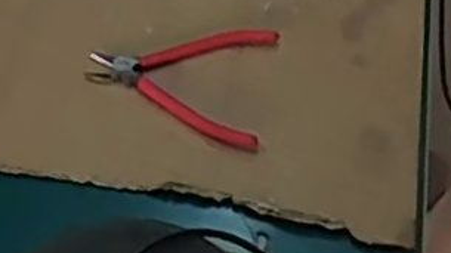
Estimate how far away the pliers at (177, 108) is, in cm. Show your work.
Edges: (85, 75), (278, 33)
Actual size across the line of sight ≈ 16.0 cm
Size in the image = √((278 − 85)² + (75 − 33)²) = 198 px
Focal length ≈ 910 px
Distance from the camera = focal length × actual size / size in the image = 910 × 16.0 / 198 = 73.5 cm
